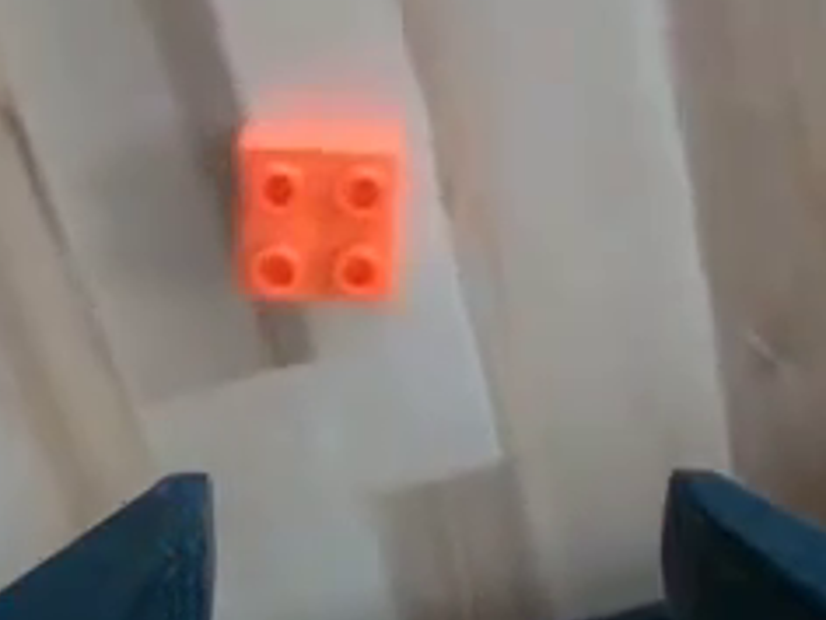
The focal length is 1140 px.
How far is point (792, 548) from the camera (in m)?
0.09
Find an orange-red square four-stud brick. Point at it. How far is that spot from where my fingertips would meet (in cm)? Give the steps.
Where the fingertips would meet: pixel (457, 520), depth ≈ 10.9 cm
Orange-red square four-stud brick: pixel (323, 218), depth ≈ 22.4 cm
Forward = object depth − fingertip depth = 22.4 − 10.9 = 11.5 cm
Right of the fingertips ≈ -1.5 cm
Down from the fingertips ≈ -4.0 cm
Distance = √(forward² + right² + down²) = √(11.5² + (-1.5)² + (-4.0)²) = 12.3 cm
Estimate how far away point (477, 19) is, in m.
0.23
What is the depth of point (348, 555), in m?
0.28
